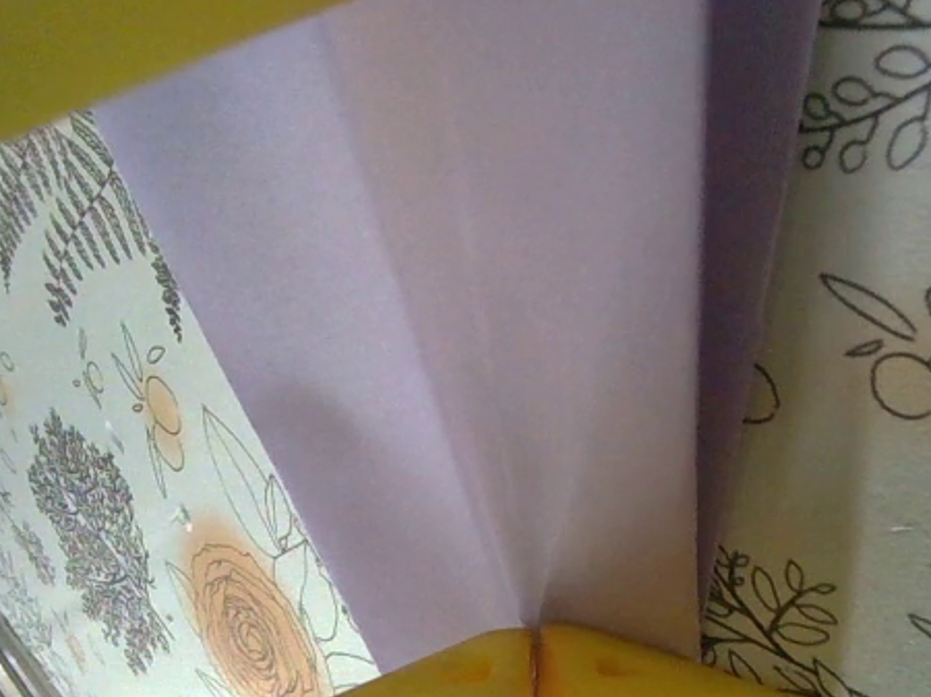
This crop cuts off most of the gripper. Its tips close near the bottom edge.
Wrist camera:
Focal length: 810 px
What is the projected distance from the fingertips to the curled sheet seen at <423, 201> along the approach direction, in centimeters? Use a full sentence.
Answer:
Along the gripper's pointing direction, the curled sheet seen at <423, 201> lies ahead of the fingertips by 0.5 cm.
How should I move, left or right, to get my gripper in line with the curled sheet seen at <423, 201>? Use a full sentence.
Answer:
In this image, the curled sheet seen at <423, 201> sits on the gripper's left.
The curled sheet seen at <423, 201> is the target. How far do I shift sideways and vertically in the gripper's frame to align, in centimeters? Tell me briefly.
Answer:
You'd move 1.2 cm to the left and 5.3 cm up.
